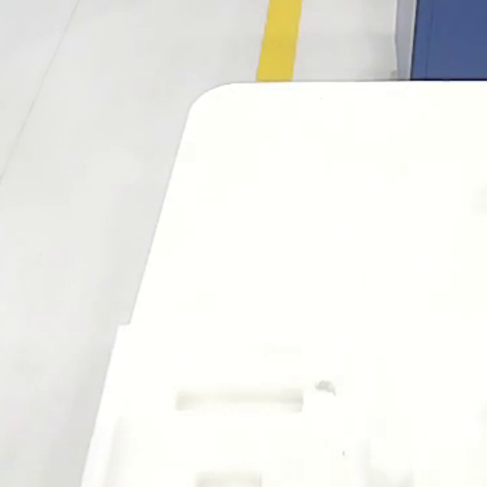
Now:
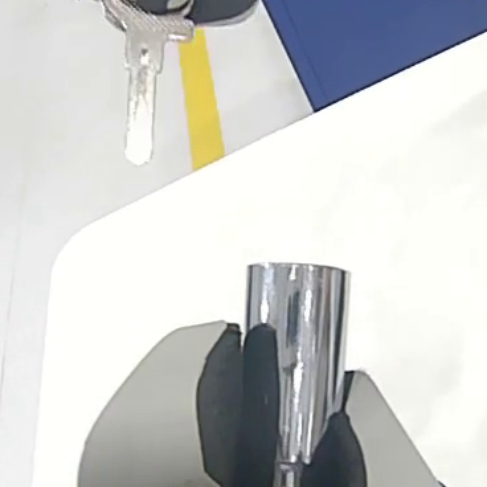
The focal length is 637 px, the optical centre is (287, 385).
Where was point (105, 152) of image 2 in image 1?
[171, 17]
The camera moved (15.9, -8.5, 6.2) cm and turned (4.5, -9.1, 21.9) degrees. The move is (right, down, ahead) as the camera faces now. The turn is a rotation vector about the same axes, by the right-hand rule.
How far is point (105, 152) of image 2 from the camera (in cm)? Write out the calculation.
Same point in image 1: (171, 17)
Lens distortion: too large to triangulate
Estimated depth ≈ 194.5 cm
